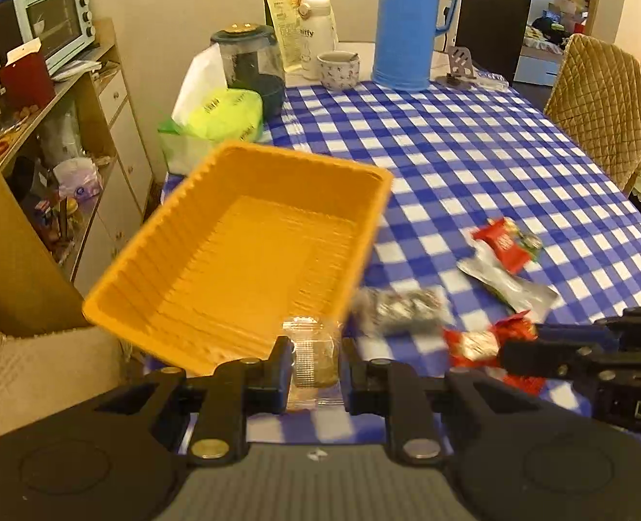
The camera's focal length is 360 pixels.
The blue thermos located at [408, 19] is further than the dark jar located at [248, 63] by how much?
a: 0.10m
b: 0.20m
Answer:
a
Does the toaster oven located at [56, 19] sit beyond the 0.3m mark from the camera?
a: No
b: Yes
Answer:
b
Of the yellow-green bag located at [223, 114] and the silver packet located at [507, 281], is the latter farther from the camera?
a: No
b: Yes
Answer:
a
Guess how far the cup located at [338, 70] is from the lens.
a: 0.19m
b: 0.63m
c: 0.34m
Answer:
b
Which sits closer to the camera, the dark packet located at [398, 312] or the white bottle located at [318, 34], in this frame?
a: the white bottle
b: the dark packet
Answer:
b
The spot at [504, 179] to the red packet located at [476, 346], how far?
a: 1.33m
b: 0.32m
c: 0.15m
d: 0.65m
Answer:
b
Depth to the red packet located at [476, 346], please.
a: 0.15m
b: 0.29m
c: 0.56m
Answer:
b
